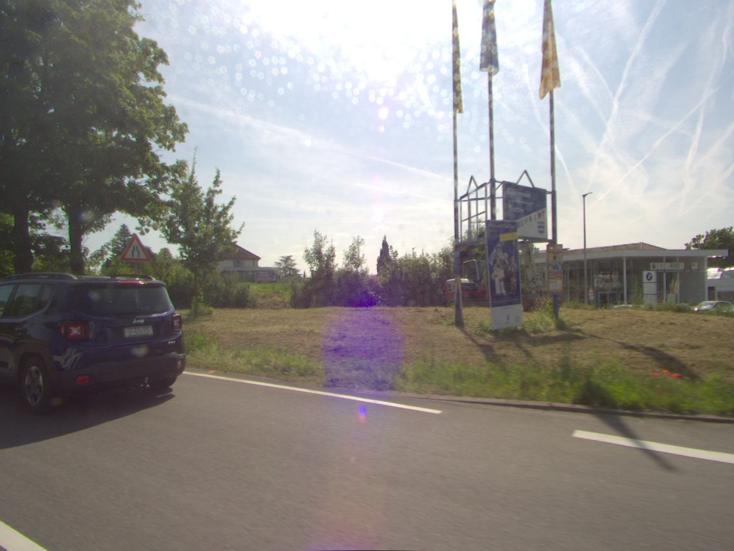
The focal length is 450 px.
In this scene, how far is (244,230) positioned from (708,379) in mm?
17477

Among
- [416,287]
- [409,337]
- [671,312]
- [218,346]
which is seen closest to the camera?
[218,346]

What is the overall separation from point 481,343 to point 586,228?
19.2 metres

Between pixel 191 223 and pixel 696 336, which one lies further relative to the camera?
pixel 191 223

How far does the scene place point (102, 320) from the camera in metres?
4.96

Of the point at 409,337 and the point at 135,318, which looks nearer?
the point at 135,318

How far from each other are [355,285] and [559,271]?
15.6 metres

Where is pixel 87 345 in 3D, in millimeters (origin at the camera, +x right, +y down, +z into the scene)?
(-3043, 733, 4883)

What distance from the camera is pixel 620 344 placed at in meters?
9.94

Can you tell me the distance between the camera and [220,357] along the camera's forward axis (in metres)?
9.18

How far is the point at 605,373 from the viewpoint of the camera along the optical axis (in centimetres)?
655

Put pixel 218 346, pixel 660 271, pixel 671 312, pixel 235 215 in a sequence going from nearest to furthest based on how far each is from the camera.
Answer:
pixel 218 346 → pixel 671 312 → pixel 235 215 → pixel 660 271

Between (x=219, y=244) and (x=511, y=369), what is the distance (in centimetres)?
1413

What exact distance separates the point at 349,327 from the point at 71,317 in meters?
10.00

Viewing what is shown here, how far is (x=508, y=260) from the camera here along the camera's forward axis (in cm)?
1314

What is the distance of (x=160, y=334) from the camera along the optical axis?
5.50 metres

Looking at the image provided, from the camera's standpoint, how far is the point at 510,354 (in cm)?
916

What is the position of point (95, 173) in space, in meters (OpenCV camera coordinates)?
(-11.43, -4.10, 18.99)

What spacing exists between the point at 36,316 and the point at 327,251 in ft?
79.8

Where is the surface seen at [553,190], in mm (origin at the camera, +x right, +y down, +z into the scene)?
(6077, -2667, 14785)

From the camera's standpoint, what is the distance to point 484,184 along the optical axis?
1354 cm

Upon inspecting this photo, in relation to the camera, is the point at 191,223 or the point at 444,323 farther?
the point at 191,223

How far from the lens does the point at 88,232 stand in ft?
90.3
